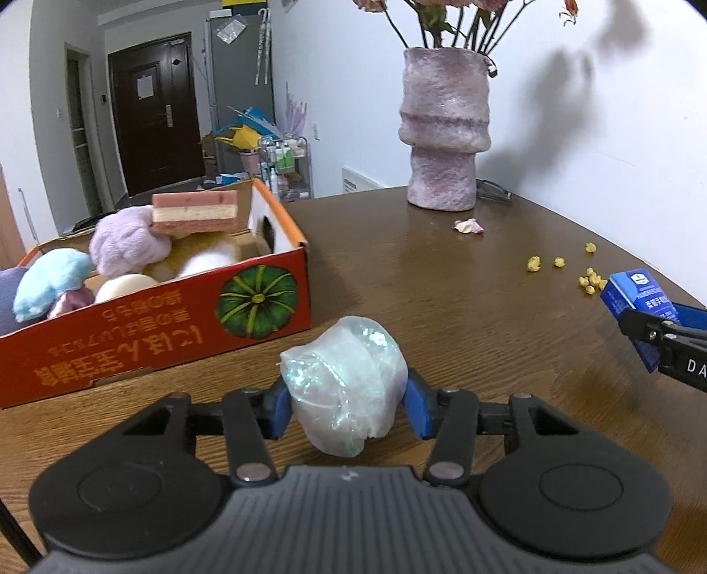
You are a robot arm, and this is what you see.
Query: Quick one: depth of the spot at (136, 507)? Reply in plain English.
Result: I'd say 1.6 inches.
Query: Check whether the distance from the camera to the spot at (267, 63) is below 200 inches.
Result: yes
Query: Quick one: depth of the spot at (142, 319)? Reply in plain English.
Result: 7.2 inches or so.
